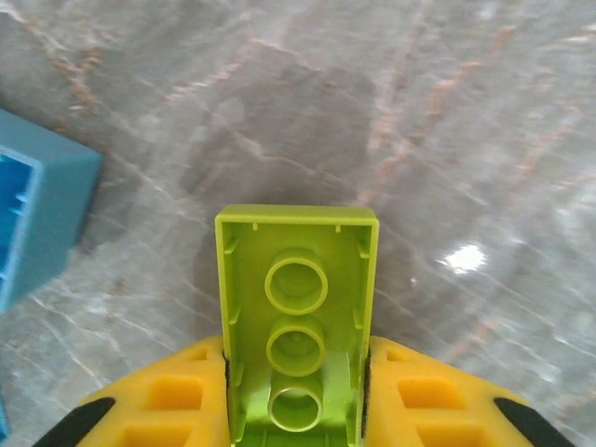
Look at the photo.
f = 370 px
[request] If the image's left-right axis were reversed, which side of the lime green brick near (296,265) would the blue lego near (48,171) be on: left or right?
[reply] right
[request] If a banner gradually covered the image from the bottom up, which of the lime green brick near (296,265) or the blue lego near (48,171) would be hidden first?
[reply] the lime green brick
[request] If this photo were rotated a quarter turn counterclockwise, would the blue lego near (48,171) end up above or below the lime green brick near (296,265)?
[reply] below
